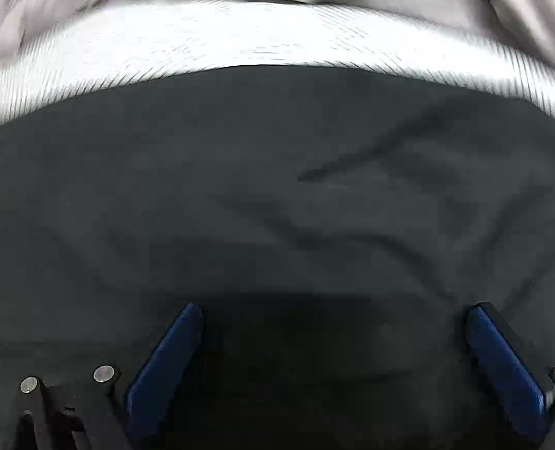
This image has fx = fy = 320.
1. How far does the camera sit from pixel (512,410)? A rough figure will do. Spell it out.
Six centimetres.
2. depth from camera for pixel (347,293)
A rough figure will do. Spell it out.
Eleven centimetres.
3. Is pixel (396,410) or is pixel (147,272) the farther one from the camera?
Pixel (147,272).
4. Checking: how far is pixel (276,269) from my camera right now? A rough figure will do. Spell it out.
Twelve centimetres.
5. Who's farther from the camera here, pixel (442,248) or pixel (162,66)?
Pixel (162,66).
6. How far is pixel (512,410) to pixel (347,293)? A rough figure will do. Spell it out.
Seven centimetres.
